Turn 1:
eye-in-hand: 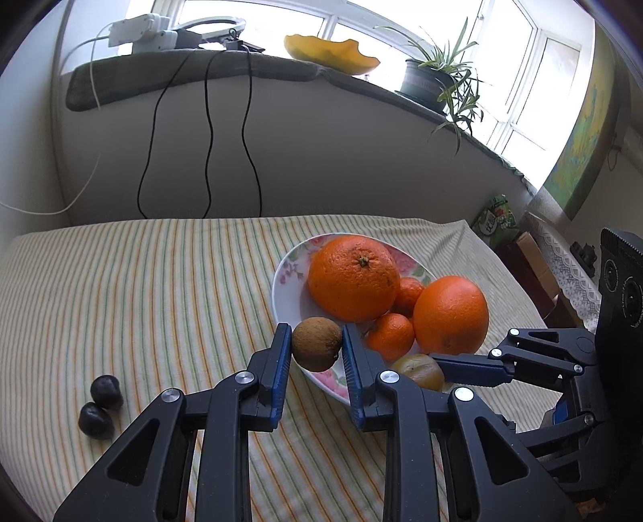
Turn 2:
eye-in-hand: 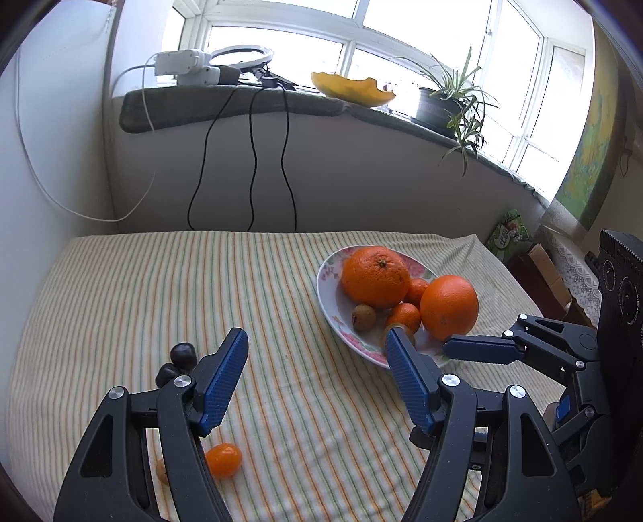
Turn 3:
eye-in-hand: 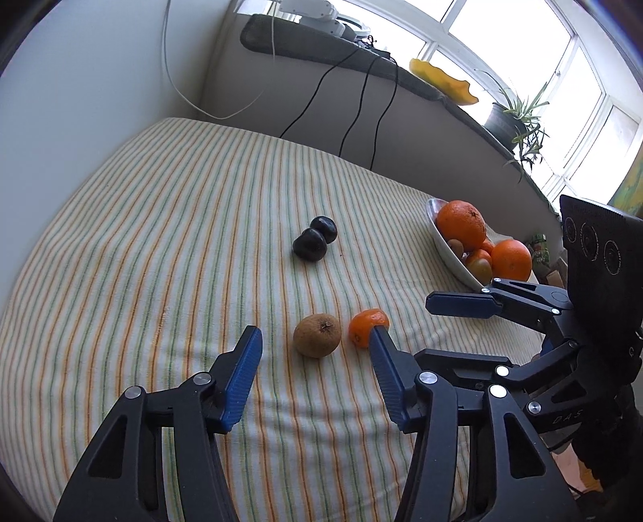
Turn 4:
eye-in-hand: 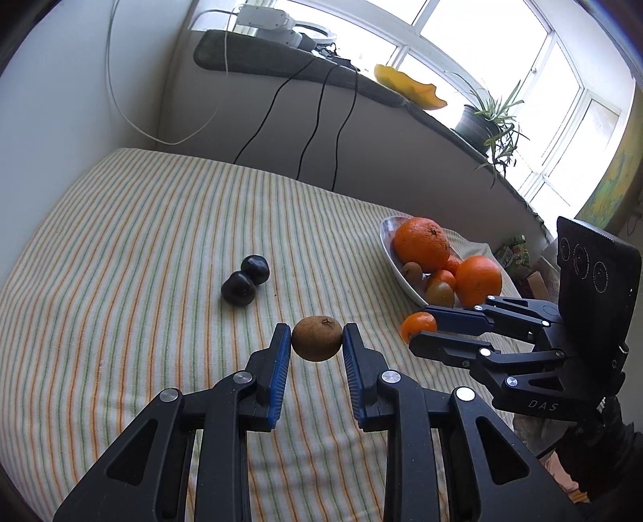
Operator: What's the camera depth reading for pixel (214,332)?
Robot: 155 mm
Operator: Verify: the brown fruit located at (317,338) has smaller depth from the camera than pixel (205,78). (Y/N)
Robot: Y
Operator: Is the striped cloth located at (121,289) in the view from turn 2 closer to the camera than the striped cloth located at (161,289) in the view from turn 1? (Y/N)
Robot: N
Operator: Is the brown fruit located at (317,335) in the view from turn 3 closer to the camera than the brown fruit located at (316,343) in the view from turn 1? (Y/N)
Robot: N
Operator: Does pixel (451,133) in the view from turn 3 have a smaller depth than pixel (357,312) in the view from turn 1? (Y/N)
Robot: N
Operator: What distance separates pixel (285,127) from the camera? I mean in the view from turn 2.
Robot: 391 mm
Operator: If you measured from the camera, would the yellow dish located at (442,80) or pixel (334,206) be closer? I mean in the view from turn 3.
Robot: pixel (334,206)
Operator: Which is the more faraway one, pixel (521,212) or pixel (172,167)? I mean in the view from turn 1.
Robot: pixel (521,212)
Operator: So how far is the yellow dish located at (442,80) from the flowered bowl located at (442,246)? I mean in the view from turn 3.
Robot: 442 mm
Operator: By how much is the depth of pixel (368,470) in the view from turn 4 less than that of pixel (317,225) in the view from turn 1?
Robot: 184 mm
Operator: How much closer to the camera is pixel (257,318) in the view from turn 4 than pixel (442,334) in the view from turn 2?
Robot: 28 mm
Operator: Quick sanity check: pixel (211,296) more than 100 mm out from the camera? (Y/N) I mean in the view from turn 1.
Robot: Y
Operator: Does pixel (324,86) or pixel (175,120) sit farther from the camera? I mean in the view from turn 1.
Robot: pixel (324,86)
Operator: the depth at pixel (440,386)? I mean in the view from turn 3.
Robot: 69 mm
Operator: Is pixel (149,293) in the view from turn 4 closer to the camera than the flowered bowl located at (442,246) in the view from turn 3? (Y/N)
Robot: Y
